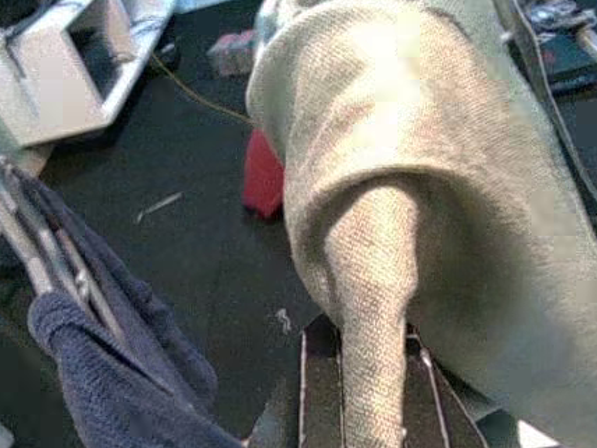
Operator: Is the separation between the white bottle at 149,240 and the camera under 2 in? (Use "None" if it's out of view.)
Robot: None
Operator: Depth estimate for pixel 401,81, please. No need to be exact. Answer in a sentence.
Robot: Pixel 401,81 sits about 4 in away.
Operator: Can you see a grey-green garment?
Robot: Yes.
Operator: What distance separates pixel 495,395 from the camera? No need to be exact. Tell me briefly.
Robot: 5 in or so.
